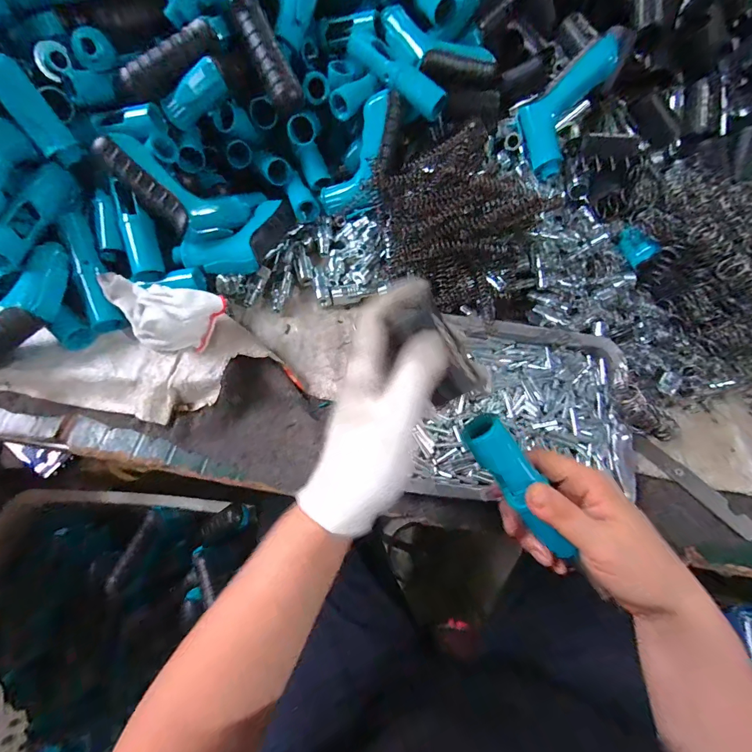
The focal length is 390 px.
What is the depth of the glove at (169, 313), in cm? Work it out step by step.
Edges: (98, 282), (225, 307)
Actual span ≈ 12.6 cm
Apparent span = √((225 - 98)² + (307 - 282)²) = 129 px
Distance = focal length × actual span / apparent span = 390 × 12.6 / 129 = 38.1 cm
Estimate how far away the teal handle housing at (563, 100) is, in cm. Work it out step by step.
Edges: (623, 27), (535, 177)
Actual span ≈ 19.5 cm
Apparent span = √((623 - 535)² + (177 - 27)²) = 174 px
Distance = focal length × actual span / apparent span = 390 × 19.5 / 174 = 43.7 cm
